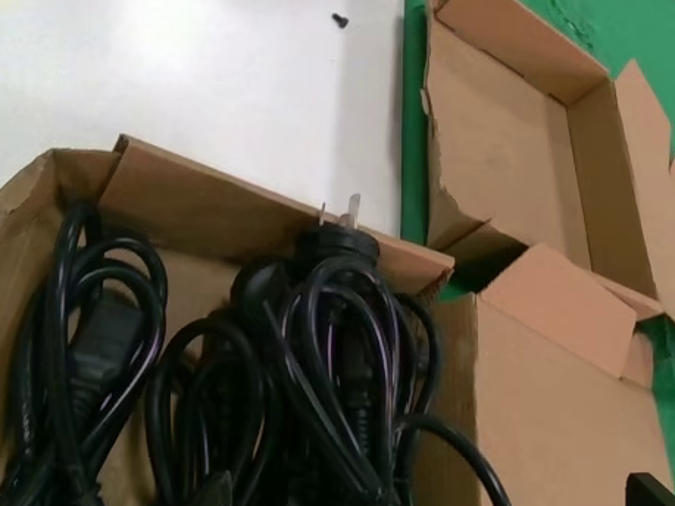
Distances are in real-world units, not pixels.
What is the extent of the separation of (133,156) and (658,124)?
0.560 m

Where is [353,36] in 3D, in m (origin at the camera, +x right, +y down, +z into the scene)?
(0.012, -0.163, 0.430)

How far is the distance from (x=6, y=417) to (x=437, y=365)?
17.6 cm

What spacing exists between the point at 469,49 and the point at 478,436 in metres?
0.349

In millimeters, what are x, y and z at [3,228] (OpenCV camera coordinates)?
(-118, -9, 212)

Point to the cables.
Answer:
[325,364]

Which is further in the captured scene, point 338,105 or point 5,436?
point 338,105

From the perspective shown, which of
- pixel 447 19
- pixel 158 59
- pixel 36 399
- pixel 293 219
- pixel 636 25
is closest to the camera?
pixel 36 399

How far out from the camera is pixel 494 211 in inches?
16.81

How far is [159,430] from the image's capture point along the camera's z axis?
9.25 inches

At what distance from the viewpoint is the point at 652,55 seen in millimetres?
749

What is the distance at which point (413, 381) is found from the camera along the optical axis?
0.871 feet

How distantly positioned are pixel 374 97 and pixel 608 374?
261mm

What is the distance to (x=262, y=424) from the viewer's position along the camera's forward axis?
23.7 cm

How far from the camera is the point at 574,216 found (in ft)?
1.588

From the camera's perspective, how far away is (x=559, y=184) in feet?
1.609

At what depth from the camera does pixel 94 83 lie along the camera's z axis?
303 mm

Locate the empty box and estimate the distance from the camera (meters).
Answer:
(500,143), 0.466 meters

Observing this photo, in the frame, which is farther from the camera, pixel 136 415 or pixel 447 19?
pixel 447 19
